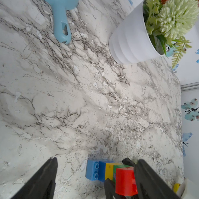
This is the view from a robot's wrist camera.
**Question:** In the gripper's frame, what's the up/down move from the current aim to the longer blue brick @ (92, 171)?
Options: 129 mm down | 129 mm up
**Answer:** 129 mm down

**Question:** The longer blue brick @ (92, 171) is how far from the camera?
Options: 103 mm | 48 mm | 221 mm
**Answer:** 221 mm

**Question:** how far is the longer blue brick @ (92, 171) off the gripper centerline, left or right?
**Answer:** 5 mm left

